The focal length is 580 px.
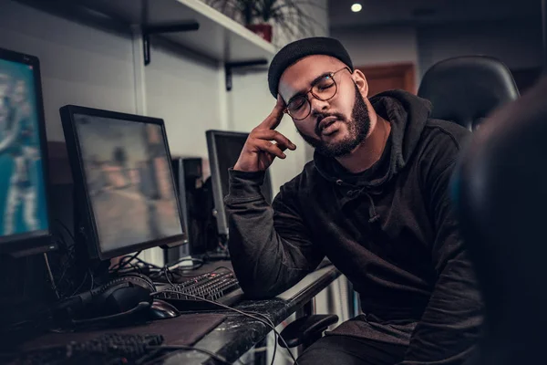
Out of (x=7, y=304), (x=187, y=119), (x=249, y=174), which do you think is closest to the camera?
(x=7, y=304)

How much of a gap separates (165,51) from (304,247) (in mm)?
1030

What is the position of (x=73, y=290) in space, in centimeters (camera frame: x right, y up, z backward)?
(-46, -25, -134)

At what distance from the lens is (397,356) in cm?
138

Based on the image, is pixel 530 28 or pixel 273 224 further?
pixel 530 28

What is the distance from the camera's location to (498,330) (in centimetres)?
53

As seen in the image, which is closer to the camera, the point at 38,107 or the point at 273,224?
the point at 38,107

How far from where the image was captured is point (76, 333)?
105cm

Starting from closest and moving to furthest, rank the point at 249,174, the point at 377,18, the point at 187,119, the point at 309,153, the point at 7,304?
the point at 7,304 → the point at 249,174 → the point at 187,119 → the point at 309,153 → the point at 377,18

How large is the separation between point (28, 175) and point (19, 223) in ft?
0.33

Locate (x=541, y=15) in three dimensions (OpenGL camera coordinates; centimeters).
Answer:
(315, 197, -681)

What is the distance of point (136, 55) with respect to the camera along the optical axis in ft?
6.42

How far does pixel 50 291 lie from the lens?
128 centimetres

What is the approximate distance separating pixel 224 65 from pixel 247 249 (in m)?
1.44

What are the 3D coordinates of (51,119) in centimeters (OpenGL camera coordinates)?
(-59, 16, -153)

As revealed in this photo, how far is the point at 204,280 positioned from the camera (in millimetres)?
1426

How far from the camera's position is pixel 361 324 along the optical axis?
58.9 inches

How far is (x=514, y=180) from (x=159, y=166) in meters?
1.27

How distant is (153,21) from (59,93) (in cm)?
46

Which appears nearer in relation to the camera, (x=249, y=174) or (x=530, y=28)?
(x=249, y=174)

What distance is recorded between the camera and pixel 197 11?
169 centimetres

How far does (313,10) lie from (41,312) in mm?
2489

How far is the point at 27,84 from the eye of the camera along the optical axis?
120 centimetres
